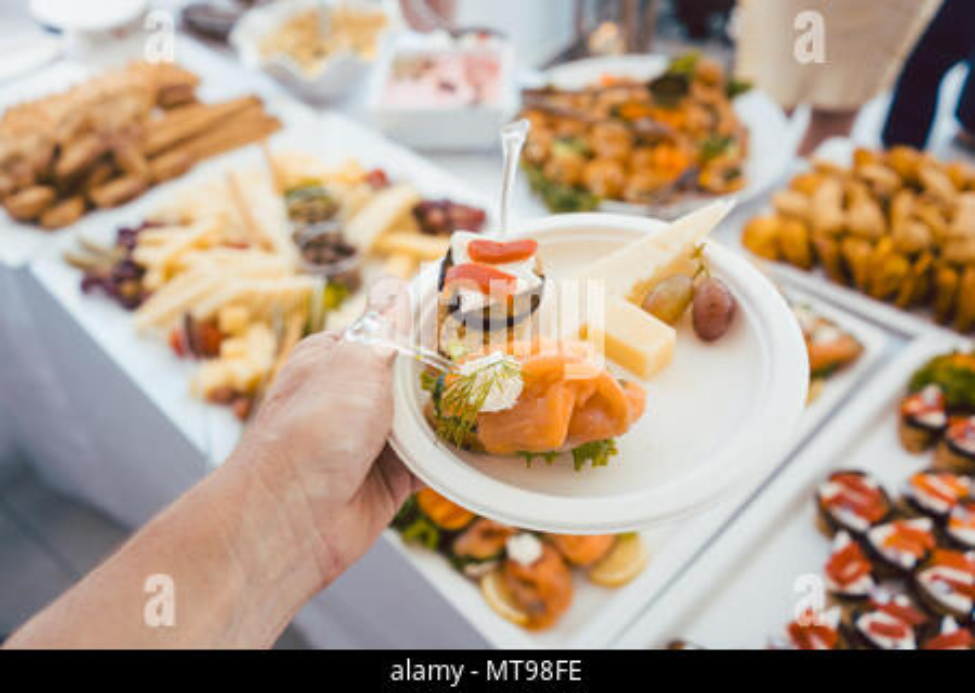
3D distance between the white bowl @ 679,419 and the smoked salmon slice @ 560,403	67mm
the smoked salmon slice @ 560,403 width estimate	46mm
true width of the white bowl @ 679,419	185mm
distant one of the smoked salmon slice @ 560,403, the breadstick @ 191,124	the breadstick
